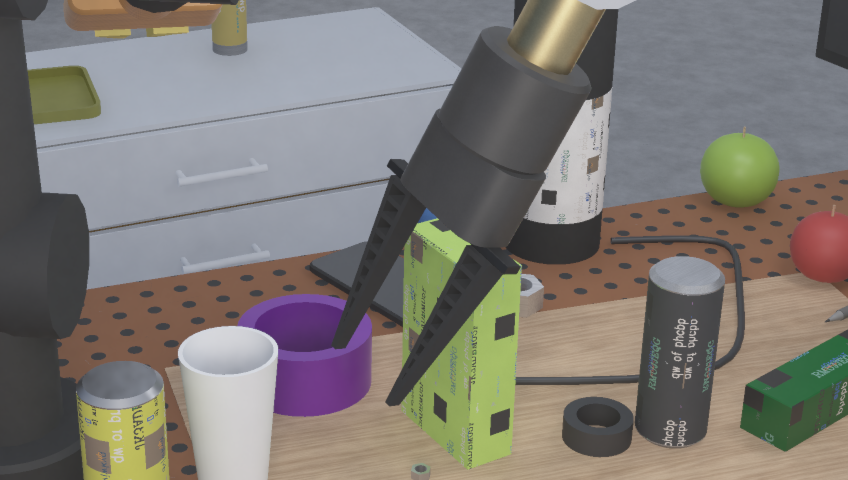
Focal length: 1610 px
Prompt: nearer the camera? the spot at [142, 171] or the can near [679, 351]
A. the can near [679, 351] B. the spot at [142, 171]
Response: A

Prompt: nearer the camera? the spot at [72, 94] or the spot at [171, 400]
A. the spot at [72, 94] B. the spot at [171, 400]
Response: B

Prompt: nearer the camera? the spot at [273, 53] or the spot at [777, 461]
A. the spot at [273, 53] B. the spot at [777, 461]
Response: B

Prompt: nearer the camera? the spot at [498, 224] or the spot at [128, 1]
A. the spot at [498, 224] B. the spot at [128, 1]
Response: A

